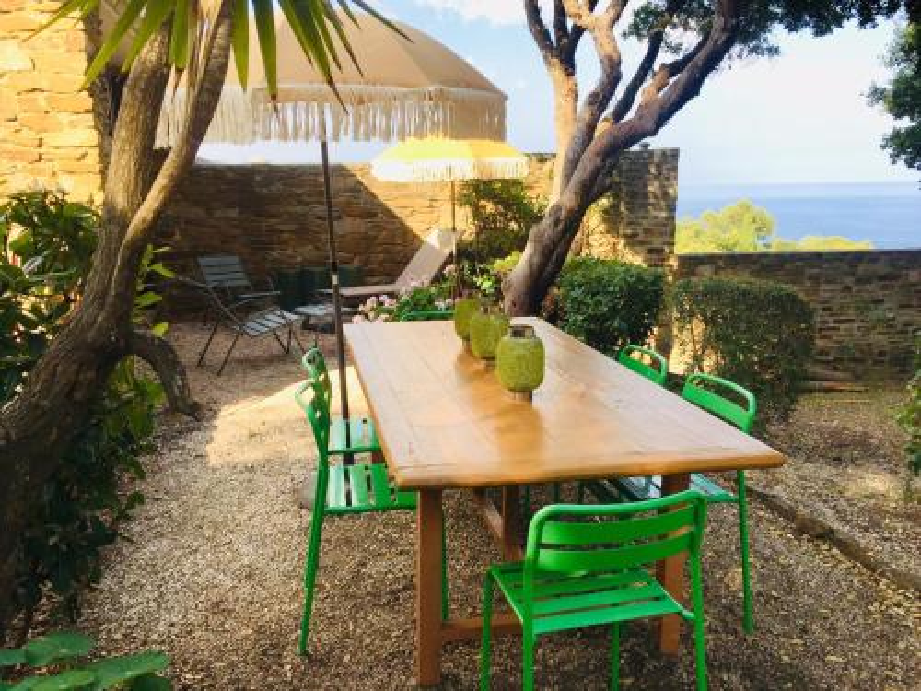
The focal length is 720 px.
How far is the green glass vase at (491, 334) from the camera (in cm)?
273.6
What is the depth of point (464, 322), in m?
3.088
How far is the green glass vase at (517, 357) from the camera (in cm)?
230.3
